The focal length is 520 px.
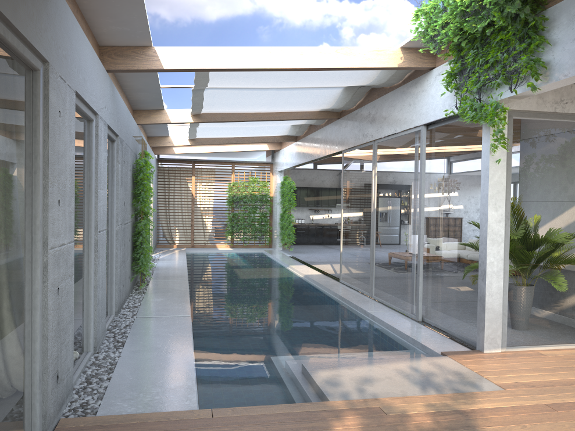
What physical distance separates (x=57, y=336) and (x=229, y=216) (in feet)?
48.4

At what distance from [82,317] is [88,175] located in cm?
140

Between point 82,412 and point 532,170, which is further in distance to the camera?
point 532,170

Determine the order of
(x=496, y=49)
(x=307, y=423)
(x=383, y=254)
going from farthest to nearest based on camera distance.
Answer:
(x=383, y=254), (x=496, y=49), (x=307, y=423)

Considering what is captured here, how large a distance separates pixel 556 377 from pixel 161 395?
359 centimetres

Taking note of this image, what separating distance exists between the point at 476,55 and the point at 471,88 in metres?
0.35

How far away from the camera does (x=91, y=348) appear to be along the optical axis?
5.30m

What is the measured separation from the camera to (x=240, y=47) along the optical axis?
6264mm

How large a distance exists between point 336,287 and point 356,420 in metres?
6.32

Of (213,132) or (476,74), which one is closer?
(476,74)

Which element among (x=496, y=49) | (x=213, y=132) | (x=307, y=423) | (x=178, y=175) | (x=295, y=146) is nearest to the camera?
(x=307, y=423)

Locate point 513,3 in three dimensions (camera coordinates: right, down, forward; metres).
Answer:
(2.01, -1.89, 4.58)

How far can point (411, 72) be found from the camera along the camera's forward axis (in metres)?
7.50

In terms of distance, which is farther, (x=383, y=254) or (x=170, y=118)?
(x=170, y=118)

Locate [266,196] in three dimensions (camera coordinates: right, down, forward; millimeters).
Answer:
(-753, -701, 18566)

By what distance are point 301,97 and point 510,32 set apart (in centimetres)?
480

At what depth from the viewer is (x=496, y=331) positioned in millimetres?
5611

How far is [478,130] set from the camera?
5.93 m

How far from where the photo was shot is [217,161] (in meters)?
18.4

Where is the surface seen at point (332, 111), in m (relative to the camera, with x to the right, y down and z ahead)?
(0.94, -2.19, 10.87)

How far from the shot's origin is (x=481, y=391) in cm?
444

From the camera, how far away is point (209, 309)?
316 inches

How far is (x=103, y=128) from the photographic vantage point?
5640mm
